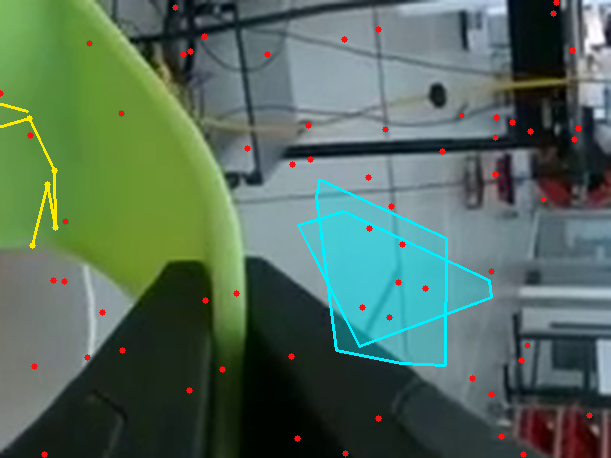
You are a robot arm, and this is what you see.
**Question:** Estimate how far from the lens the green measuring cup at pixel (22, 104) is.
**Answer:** 0.5 feet

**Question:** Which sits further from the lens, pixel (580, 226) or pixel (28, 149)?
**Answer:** pixel (580, 226)

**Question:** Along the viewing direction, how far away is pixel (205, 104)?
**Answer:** 8.4 feet

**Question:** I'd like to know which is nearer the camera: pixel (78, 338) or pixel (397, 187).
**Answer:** pixel (78, 338)

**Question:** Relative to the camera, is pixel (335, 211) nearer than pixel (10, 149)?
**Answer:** no

